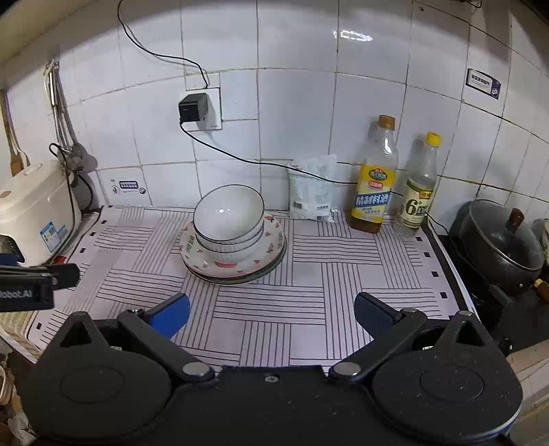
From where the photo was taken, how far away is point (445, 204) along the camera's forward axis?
0.550m

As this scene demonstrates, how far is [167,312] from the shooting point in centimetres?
10.2

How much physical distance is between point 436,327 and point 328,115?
1.548 ft

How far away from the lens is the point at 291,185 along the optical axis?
0.530 m

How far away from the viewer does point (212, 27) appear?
1.130ft

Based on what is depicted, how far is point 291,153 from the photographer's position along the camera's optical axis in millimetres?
517

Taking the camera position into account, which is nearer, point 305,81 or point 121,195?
point 305,81

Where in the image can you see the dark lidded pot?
(501, 244)

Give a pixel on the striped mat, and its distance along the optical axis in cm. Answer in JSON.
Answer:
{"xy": [309, 274], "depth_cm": 44.8}

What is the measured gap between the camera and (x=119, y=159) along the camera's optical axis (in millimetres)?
543

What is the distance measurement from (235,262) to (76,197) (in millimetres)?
547

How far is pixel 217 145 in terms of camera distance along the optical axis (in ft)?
1.694

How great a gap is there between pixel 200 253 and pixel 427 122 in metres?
0.545

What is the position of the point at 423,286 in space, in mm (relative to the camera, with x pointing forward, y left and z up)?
(413, -296, -104)

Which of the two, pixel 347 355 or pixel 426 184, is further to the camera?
pixel 426 184

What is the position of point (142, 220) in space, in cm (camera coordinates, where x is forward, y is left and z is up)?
(57.4, 32.3, 3.0)

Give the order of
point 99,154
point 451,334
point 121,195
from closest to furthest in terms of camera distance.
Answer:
point 451,334, point 99,154, point 121,195

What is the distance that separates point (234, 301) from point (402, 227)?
39.7 centimetres

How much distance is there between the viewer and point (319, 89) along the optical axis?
42.2 cm
